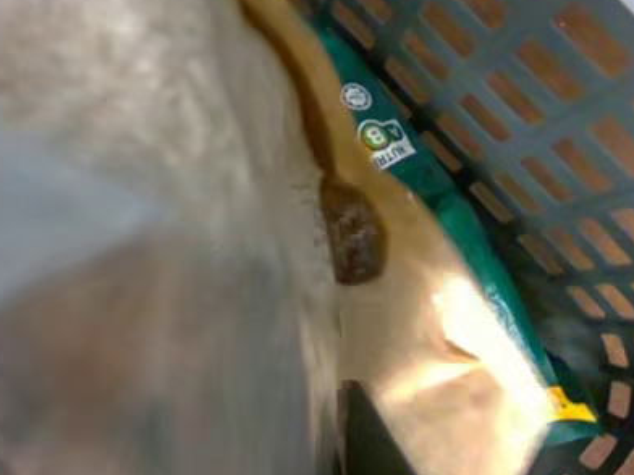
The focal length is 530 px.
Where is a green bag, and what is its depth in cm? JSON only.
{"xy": [401, 155], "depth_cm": 24.8}
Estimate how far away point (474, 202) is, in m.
0.269
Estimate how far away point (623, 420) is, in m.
0.252
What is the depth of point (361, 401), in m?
0.082
